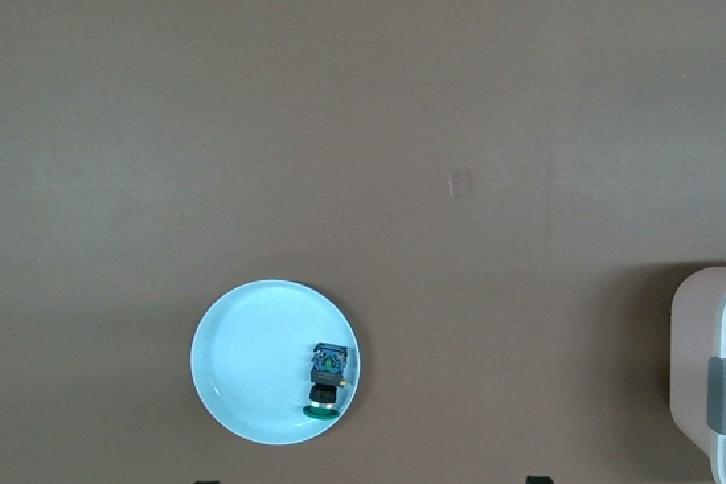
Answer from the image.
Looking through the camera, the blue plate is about 56.9 cm away.
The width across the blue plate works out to 18.3 cm.
